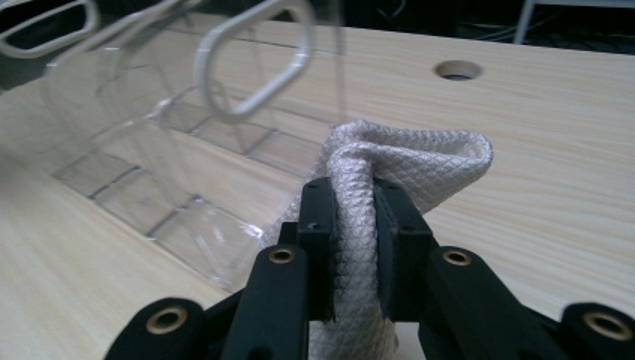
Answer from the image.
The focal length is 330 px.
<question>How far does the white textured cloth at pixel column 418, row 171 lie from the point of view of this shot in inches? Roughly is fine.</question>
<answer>4</answer>
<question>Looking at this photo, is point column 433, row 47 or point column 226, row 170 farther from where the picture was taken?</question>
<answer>point column 433, row 47</answer>
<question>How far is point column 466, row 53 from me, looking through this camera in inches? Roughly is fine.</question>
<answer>15</answer>
